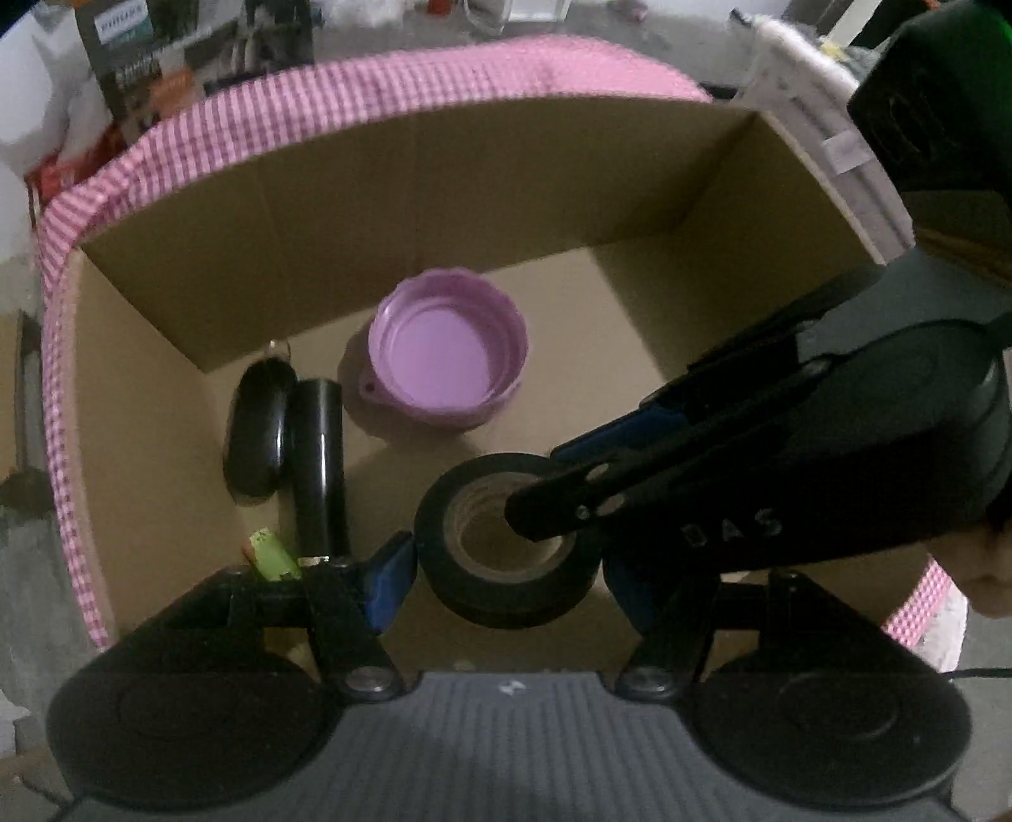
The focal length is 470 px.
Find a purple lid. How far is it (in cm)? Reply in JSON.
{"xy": [446, 354], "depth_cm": 21.4}
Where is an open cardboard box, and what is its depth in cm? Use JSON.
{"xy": [443, 190], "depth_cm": 17.4}
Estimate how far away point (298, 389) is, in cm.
18.8
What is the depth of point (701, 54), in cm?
131.5
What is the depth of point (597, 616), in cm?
19.9
